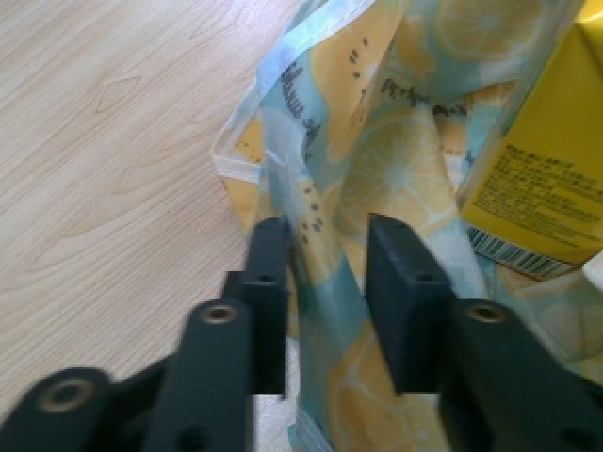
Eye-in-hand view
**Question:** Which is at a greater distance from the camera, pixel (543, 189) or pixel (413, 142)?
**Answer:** Pixel (413, 142).

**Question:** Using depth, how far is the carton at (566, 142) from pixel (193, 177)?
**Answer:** Approx. 15.1cm.

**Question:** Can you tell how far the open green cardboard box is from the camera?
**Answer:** Can't see any open green cardboard box.

